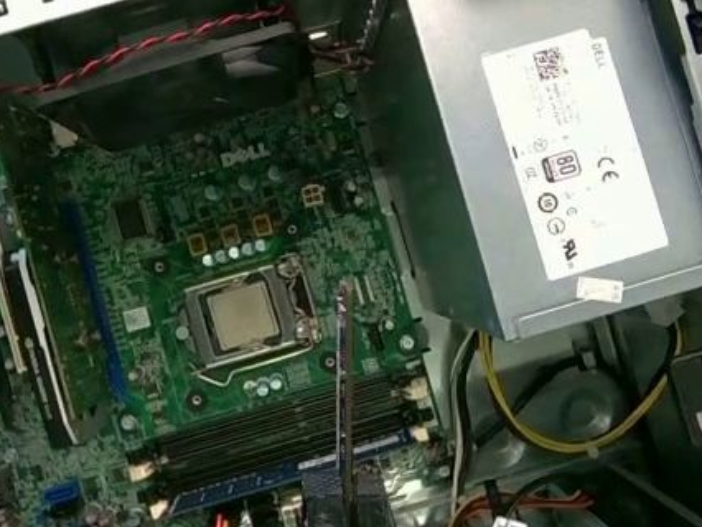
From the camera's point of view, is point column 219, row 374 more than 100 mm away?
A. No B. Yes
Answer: B
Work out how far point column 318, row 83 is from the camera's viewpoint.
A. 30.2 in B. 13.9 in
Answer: B
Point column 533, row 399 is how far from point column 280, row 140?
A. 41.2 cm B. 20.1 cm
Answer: B
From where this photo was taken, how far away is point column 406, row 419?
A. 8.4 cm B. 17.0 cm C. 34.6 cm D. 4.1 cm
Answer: C
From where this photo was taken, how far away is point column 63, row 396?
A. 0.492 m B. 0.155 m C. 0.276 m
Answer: C
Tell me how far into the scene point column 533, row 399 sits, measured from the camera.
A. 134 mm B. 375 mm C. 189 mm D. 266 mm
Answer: B
